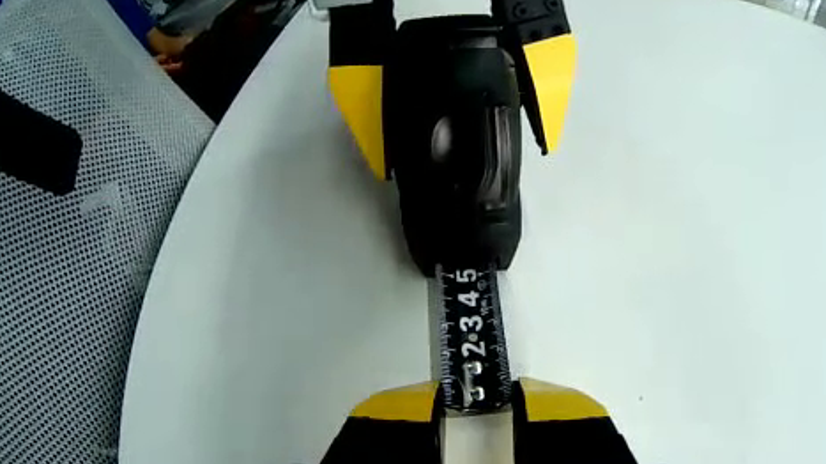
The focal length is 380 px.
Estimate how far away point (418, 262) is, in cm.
14.8
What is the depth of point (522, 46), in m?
0.13
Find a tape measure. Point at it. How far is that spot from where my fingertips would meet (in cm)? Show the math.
Where the fingertips would meet: pixel (479, 378), depth ≈ 12.5 cm
Tape measure: pixel (473, 337), depth ≈ 12.5 cm
Ahead = object depth − fingertip depth = 12.5 − 12.5 = 0.0 cm
Right of the fingertips ≈ -0.2 cm
Down from the fingertips ≈ -1.7 cm
Distance = √(ahead² + right² + down²) = √(0.0² + (-0.2)² + (-1.7)²) = 1.7 cm
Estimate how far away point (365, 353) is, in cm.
13.5
